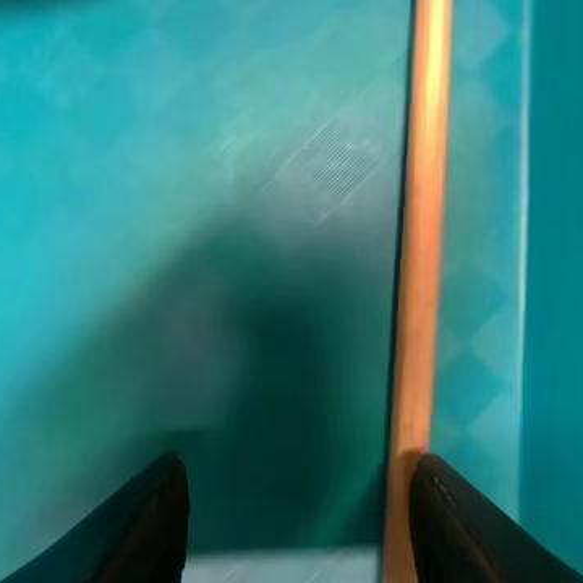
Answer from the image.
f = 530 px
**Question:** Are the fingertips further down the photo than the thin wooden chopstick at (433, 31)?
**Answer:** Yes.

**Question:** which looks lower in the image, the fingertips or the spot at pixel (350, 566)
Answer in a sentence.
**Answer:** The spot at pixel (350, 566) is lower in the image.

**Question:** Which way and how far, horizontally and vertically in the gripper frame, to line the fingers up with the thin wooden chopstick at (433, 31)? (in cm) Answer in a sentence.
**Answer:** The in-plane displacement from the gripper axis to the thin wooden chopstick at (433, 31) amounts to 2.6 cm to the right and 7.5 cm up.

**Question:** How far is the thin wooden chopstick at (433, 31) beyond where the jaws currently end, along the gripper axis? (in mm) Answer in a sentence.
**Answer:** Projected onto the approach axis, the distance from the fingertips to the thin wooden chopstick at (433, 31) comes to 42 mm.

